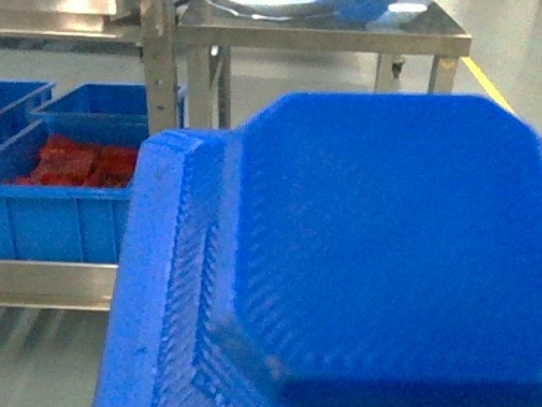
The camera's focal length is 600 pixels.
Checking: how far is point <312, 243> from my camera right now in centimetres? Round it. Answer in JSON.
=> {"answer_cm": 6}
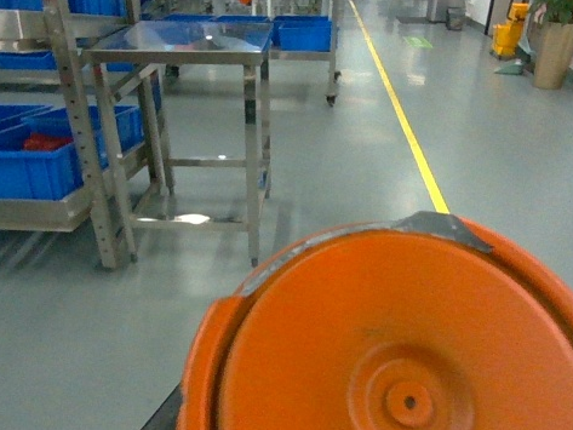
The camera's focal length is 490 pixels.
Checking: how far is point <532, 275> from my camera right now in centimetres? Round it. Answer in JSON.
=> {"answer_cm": 7}
